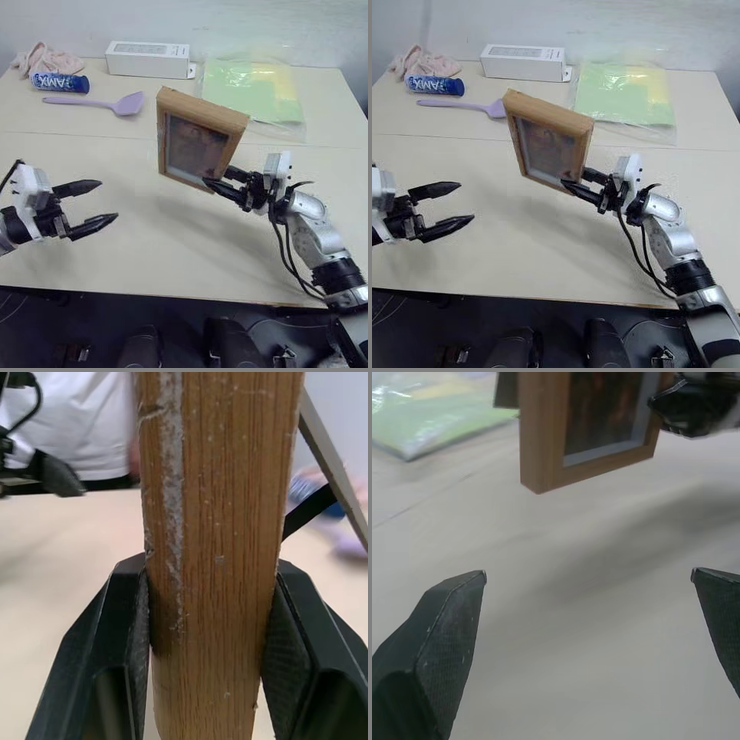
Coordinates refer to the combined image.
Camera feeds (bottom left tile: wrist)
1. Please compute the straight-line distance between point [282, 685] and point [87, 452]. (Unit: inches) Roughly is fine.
35 inches
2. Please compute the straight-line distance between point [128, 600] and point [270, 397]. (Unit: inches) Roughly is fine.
2 inches
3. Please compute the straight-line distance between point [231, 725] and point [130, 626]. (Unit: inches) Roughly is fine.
2 inches
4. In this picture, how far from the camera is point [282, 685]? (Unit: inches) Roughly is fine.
3 inches
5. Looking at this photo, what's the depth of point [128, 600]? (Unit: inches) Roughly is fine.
3 inches
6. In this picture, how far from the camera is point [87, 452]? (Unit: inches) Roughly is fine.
34 inches
